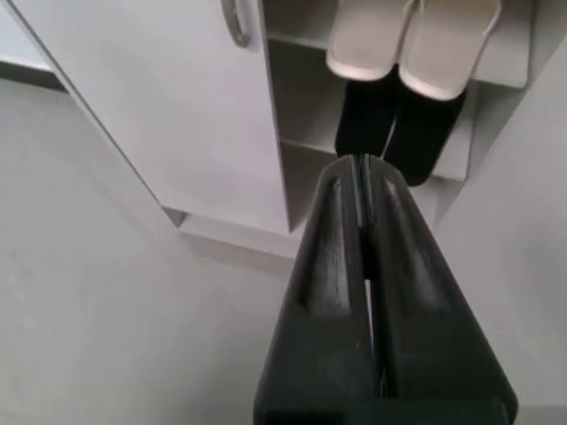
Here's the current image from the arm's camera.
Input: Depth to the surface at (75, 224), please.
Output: 114.6 centimeters
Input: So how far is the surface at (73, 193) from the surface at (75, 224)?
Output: 8.3 centimeters
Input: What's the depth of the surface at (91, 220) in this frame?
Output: 114.4 centimeters
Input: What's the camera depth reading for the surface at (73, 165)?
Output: 120.0 centimeters
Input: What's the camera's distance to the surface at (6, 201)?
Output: 118.8 centimeters
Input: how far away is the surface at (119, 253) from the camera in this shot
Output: 110.6 centimeters
